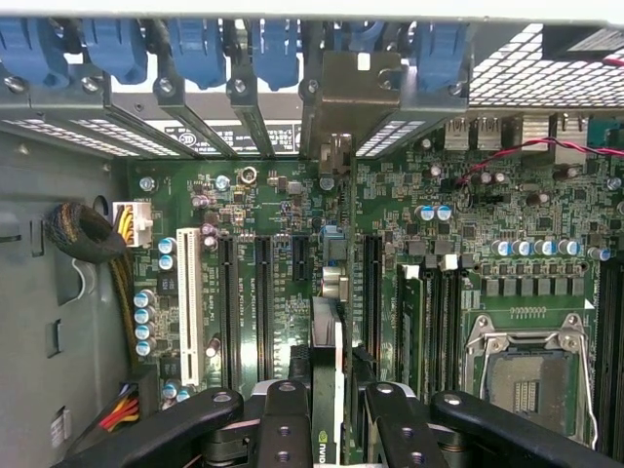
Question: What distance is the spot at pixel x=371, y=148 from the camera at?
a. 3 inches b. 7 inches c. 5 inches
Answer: b.

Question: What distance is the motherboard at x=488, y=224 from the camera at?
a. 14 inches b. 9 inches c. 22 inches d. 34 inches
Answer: b.

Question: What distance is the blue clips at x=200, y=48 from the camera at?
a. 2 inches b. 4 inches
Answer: b.

